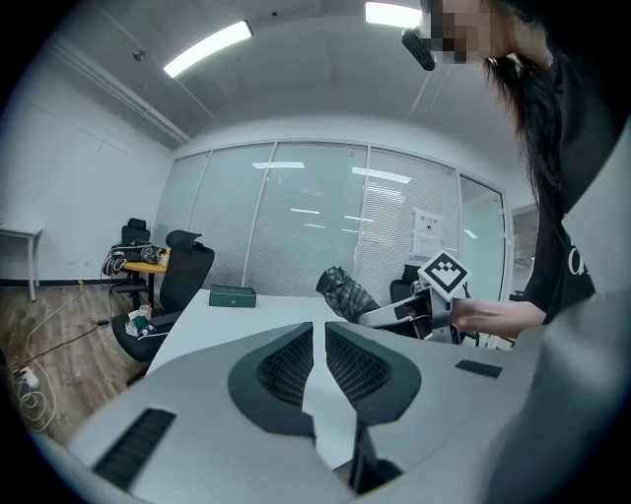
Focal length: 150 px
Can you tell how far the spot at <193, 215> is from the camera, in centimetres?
Estimated at 159.8 cm.
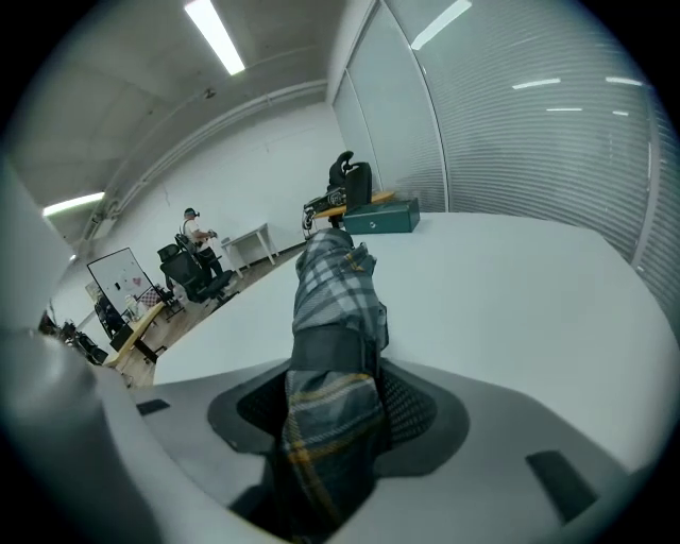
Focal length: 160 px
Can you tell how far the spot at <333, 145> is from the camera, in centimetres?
Estimated at 230.5 cm.
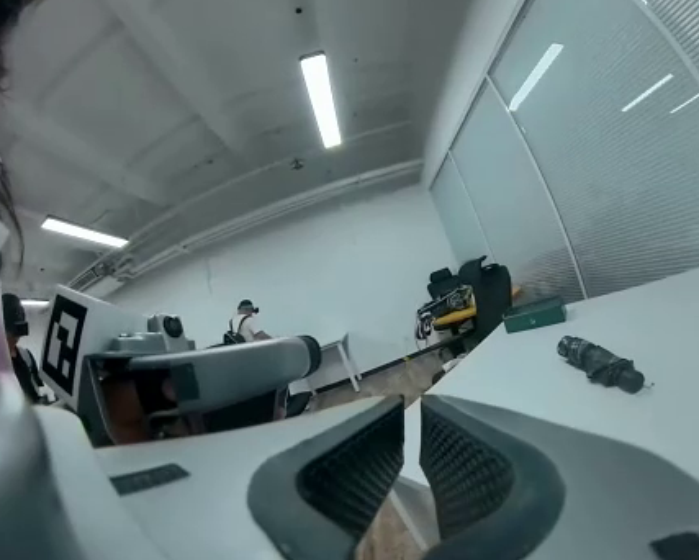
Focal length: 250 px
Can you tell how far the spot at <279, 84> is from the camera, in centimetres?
Estimated at 233.6 cm.
